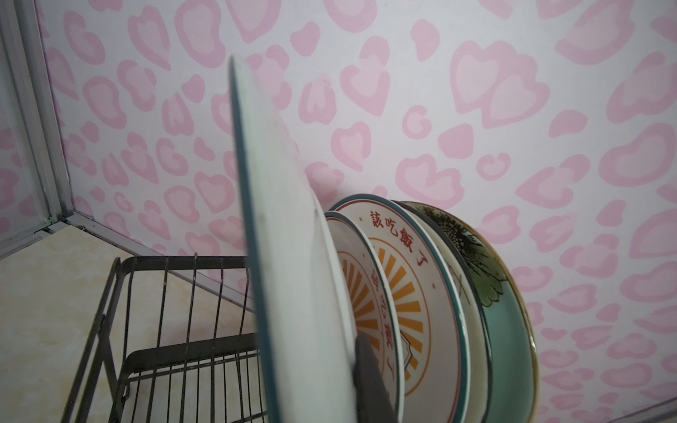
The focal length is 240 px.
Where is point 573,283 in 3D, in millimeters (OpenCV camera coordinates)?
(368, 106, 377)

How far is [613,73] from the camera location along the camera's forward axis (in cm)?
26.4

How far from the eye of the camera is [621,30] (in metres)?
0.249

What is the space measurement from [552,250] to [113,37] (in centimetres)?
68.8

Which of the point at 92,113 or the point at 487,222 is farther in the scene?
the point at 92,113

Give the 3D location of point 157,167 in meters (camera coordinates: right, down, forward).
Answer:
(-0.313, -0.070, 0.413)

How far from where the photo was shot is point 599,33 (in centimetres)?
25.3

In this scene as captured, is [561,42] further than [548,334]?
No

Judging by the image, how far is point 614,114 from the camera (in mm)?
279

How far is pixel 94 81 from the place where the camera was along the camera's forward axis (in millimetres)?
362

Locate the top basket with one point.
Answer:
(182, 260)

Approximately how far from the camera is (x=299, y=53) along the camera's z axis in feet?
0.998

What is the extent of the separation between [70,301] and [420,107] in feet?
1.927

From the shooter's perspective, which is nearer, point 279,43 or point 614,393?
point 279,43

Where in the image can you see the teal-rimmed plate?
(290, 276)

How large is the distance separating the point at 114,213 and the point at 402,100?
57.6 cm

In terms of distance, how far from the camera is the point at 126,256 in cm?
45.5

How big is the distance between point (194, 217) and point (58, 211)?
0.939ft

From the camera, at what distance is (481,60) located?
10.99 inches
